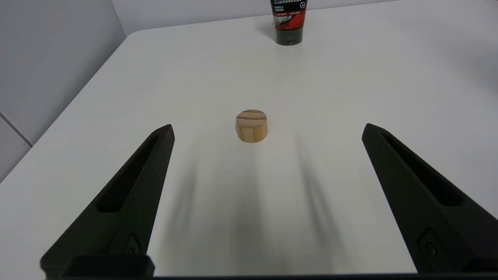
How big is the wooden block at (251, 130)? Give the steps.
Real size: about 3.5 cm
Opposite edges: (251, 109), (251, 142)
Size in the image = 142 - 109 = 33 px
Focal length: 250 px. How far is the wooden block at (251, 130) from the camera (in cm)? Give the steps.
Distance from the camera = focal length * real size / size in the image = 250 * 3.5 / 33 = 26.5 cm
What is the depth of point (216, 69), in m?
0.396
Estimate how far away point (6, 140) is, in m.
0.270
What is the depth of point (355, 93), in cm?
31.3
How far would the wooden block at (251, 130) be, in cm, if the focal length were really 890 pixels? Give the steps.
Distance from the camera = focal length * real size / size in the image = 890 * 3.5 / 33 = 94.4 cm
